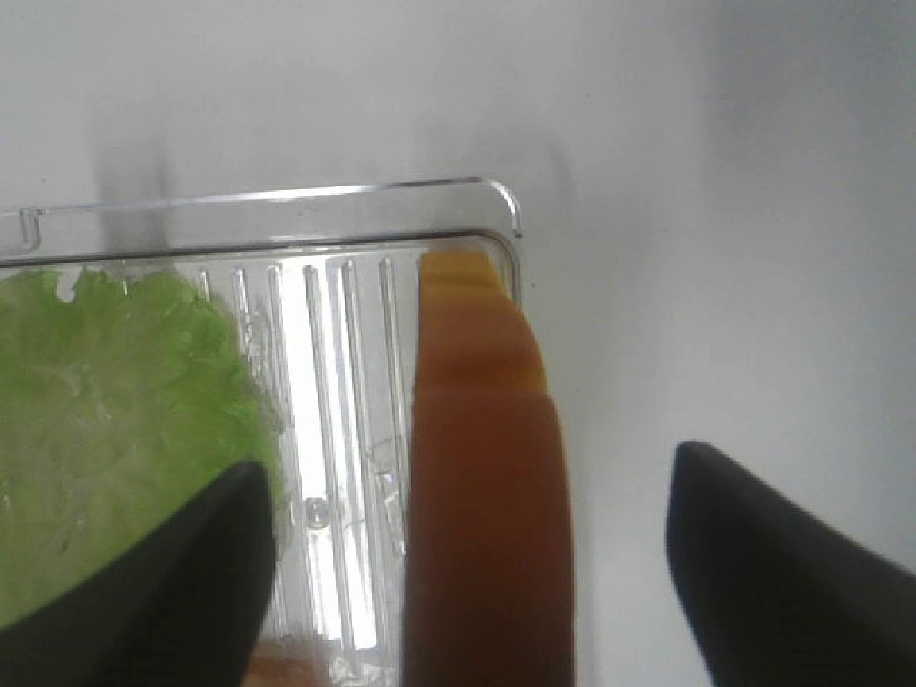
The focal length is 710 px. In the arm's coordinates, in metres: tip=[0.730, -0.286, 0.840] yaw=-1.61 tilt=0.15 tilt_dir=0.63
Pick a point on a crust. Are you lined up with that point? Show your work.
Crust: pixel (480, 501)
Going straight down, the gripper lands at: (480, 342)
Error right in the picture ~ 0.004 m
Error up in the picture ~ 0.019 m, ignoring height (the point only appears below the landing spot because of the viewpoint)
Picture right, in the arm's axes = (cos(yaw), sin(yaw)) = (cos(-1.61), sin(-1.61)) = (-0.039, -0.999)
Picture up, in the arm's axes = (-sin(yaw), cos(yaw)) = (0.999, -0.039)
Move = error right * picture right + error up * picture up = 0.004 * (-0.039, -0.999) + 0.019 * (0.999, -0.039) = (0.019, -0.005) m
New position = tip + move = (0.730, -0.286) + (0.019, -0.005) = (0.749, -0.291) m
Distance to move = sqrt(0.019**2 + (-0.005)**2) = 0.01965 m
Lined up (within 0.02 m)? 0.01965 < 0.02, so yes
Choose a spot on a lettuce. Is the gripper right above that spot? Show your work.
Lettuce: pixel (115, 430)
Going straight down, the gripper lands at: (480, 342)
Error right in the picture ~ -0.097 m
Error up in the picture ~ -0.019 m
Picture right, in the arm's axes = (cos(yaw), sin(yaw)) = (cos(-1.61), sin(-1.61)) = (-0.039, -0.999)
Picture up, in the arm's axes = (-sin(yaw), cos(yaw)) = (0.999, -0.039)
Move = error right * picture right + error up * picture up = -0.097 * (-0.039, -0.999) + (-0.019) * (0.999, -0.039) = (-0.015, 0.098) m
New position = tip + move = (0.730, -0.286) + (-0.015, 0.098) = (0.715, -0.188) m
Distance to move = sqrt((-0.015)**2 + 0.098**2) = 0.099 m
Lined up (within 0.02 m)? 0.099 >= 0.02, so no
